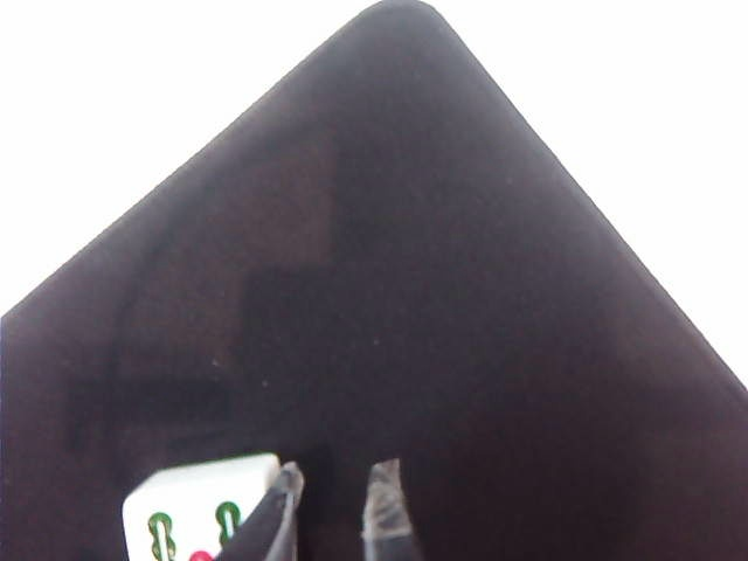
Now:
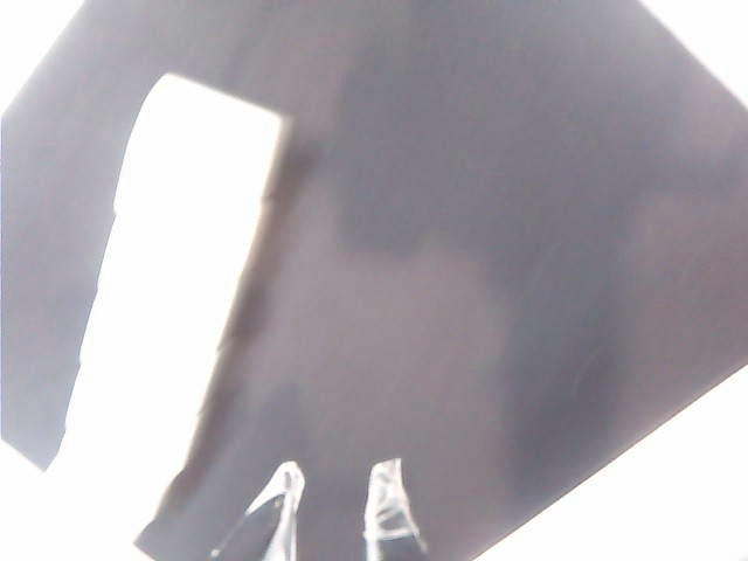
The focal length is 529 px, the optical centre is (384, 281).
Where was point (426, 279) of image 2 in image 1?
out of view
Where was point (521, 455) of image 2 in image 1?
out of view
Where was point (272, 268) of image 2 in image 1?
out of view
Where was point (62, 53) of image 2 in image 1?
out of view
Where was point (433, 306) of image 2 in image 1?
out of view
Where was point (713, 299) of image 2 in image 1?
out of view
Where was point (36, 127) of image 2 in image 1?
out of view
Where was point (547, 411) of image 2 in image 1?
out of view
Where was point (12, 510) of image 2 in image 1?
out of view
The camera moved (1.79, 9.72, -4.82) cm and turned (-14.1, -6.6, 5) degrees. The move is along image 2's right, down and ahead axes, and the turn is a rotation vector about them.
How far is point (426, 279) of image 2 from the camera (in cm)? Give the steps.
Same point in image 1: out of view, so can't triangulate
Depth ≈ 21.9 cm
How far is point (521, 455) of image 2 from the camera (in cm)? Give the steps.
Same point in image 1: out of view, so can't triangulate
Depth ≈ 23.9 cm
